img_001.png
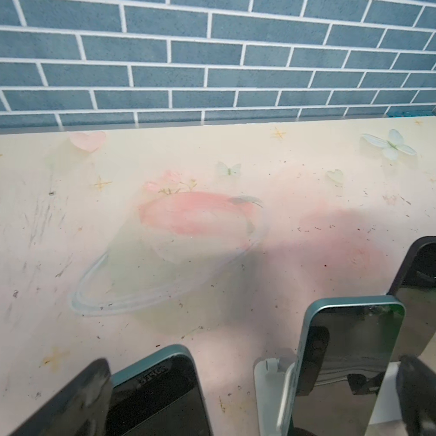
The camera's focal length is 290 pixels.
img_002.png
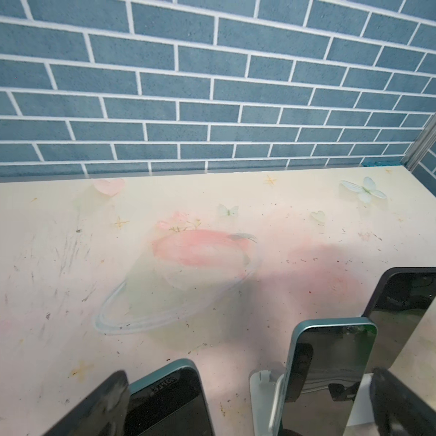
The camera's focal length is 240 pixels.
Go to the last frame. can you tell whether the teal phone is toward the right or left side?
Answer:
right
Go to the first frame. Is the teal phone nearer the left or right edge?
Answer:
right
